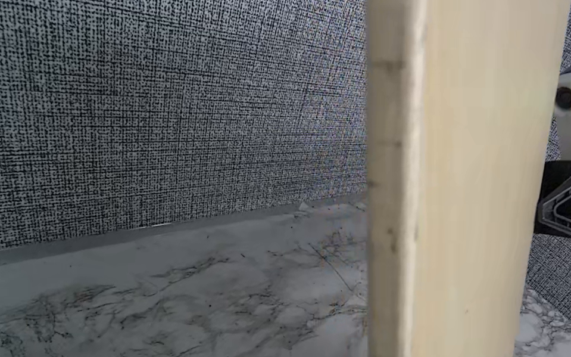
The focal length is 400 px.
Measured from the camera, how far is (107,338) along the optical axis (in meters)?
0.407

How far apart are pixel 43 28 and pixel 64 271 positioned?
0.224 meters

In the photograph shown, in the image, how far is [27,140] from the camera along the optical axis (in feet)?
1.513

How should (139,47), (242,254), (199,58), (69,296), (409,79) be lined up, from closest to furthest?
(409,79), (69,296), (139,47), (199,58), (242,254)

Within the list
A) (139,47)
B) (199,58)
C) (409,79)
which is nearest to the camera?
(409,79)

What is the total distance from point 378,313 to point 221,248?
503 mm

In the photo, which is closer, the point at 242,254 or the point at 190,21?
the point at 190,21

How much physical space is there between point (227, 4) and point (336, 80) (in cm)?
21.3

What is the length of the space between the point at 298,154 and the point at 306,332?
304 millimetres

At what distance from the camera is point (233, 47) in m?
0.535

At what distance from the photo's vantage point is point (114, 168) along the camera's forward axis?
0.525 metres

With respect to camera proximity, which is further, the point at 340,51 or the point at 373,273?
the point at 340,51

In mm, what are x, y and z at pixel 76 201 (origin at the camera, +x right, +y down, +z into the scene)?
(-242, 31, 517)

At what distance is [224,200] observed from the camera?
25.27 inches

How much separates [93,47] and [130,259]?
215 millimetres

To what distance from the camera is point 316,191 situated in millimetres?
752

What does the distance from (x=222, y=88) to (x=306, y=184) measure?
0.245 metres

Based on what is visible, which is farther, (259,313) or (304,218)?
(304,218)

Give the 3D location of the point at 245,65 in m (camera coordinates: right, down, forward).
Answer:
(-0.046, -0.132, 0.556)

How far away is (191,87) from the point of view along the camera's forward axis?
1.746ft

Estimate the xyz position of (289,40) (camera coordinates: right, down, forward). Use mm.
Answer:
(11, -169, 572)

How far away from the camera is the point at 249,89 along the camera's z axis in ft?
1.895

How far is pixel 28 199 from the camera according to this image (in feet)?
1.597
